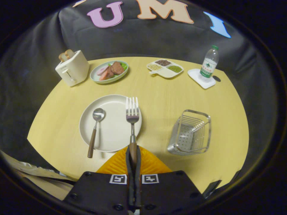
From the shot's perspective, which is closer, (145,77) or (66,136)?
(66,136)

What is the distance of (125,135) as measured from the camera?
273 mm

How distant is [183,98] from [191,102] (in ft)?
0.110

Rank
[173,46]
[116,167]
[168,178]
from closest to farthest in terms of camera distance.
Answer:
[168,178]
[116,167]
[173,46]

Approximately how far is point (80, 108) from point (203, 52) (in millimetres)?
815

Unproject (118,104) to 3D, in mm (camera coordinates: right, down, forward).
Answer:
(-89, -12, 343)

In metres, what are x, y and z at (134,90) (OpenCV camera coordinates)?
(-0.037, -0.079, 0.391)

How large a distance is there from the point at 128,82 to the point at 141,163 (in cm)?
39.6

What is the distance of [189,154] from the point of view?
215mm

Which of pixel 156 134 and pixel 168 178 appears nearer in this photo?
pixel 168 178

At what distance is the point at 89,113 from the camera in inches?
12.44

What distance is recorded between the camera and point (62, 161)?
0.209 metres

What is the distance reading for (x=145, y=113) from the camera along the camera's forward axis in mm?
325

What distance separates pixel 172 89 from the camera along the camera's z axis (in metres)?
0.387

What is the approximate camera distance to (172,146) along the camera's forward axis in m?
0.204

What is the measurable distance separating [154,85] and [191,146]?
0.303 metres

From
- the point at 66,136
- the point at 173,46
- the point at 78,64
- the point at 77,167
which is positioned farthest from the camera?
the point at 173,46

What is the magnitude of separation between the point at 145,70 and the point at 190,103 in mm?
288

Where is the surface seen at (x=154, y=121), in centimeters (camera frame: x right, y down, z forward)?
(3.6, 5.0, 30.6)

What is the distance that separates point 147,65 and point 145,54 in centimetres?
23.8

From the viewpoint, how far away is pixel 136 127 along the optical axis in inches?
10.91

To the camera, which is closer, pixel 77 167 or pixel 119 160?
pixel 119 160

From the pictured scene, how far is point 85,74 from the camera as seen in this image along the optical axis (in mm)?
462
